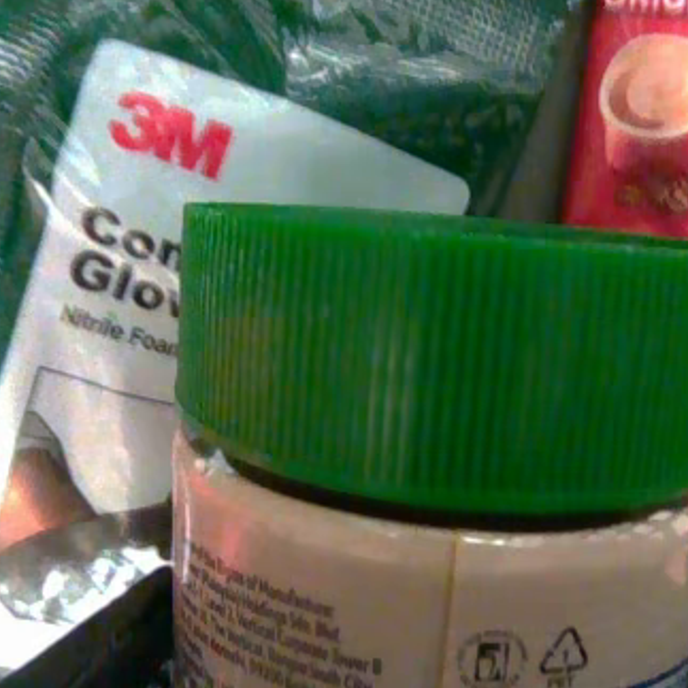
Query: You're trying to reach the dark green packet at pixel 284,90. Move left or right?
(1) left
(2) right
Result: (1)
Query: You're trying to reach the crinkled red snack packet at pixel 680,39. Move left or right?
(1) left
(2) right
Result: (2)
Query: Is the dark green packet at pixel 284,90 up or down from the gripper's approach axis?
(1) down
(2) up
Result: (2)
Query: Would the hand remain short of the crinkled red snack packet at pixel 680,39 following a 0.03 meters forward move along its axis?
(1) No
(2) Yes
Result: (2)
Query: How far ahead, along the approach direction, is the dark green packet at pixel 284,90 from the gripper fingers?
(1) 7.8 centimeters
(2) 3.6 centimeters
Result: (2)
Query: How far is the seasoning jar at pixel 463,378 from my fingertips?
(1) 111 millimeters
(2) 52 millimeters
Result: (2)
